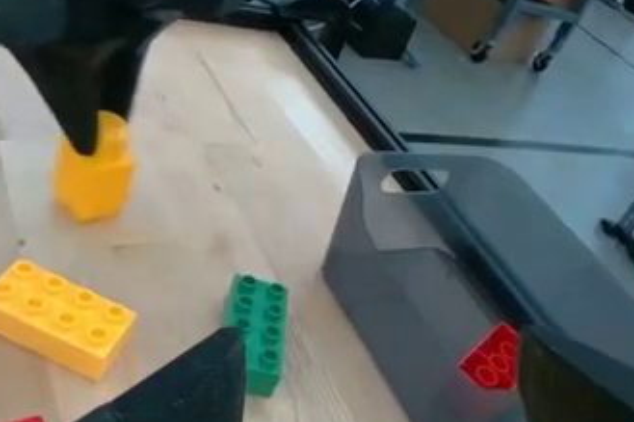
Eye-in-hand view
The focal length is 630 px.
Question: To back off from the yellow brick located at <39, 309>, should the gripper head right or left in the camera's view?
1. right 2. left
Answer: 1

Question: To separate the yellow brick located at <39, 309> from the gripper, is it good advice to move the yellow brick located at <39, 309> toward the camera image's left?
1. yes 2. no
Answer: 1

